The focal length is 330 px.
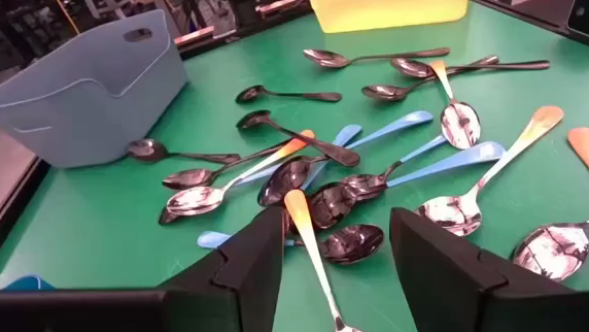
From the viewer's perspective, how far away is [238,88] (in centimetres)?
52.6

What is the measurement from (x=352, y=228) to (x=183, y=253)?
0.520 ft

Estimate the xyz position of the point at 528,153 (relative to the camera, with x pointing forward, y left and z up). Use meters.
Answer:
(0.274, -0.199, 0.011)

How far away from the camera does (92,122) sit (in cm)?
41.3

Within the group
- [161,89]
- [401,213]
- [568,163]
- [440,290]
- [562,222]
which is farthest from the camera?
[161,89]

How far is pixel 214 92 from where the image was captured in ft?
1.76

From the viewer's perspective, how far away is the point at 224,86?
546 millimetres

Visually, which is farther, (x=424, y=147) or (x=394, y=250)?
(x=424, y=147)

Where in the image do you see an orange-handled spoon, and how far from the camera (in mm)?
(319,267), 246 mm

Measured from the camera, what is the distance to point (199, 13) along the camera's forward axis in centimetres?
278.8

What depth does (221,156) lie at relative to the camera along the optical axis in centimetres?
40.0

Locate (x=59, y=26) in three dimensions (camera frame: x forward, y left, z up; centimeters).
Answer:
(393.5, 274.0, 162.7)

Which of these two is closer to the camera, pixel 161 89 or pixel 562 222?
pixel 562 222

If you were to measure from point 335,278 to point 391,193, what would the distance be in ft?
0.30

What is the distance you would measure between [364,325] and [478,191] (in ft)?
0.45

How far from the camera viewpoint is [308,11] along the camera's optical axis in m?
0.69

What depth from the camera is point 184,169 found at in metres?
0.41

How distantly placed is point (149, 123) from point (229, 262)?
471mm
